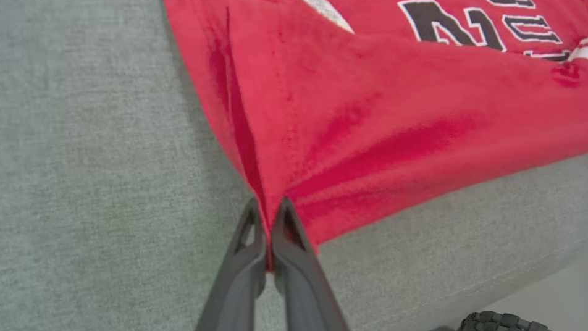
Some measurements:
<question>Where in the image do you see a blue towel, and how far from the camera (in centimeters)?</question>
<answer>Not found</answer>
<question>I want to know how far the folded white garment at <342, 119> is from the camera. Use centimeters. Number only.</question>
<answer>Not visible</answer>
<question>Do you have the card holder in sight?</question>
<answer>No</answer>
